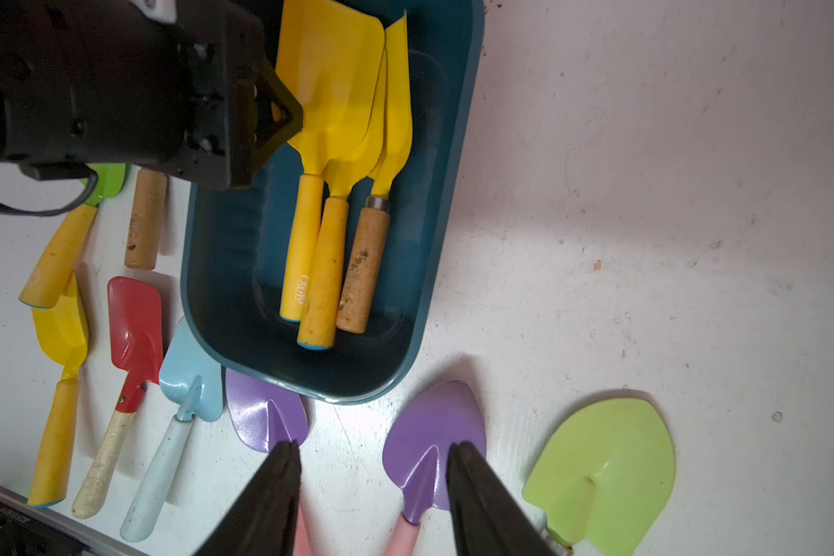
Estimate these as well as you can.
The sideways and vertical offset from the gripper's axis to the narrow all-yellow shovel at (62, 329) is 32.5 centimeters to the left and 9.6 centimeters down.
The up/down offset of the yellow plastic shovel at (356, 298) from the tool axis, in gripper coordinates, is 2.2 centimeters down.
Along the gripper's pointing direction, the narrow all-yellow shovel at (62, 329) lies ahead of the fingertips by 20.0 centimeters.
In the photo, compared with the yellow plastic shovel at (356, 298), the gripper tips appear lower.
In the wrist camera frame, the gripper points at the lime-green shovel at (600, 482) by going down.
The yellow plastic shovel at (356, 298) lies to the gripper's left.
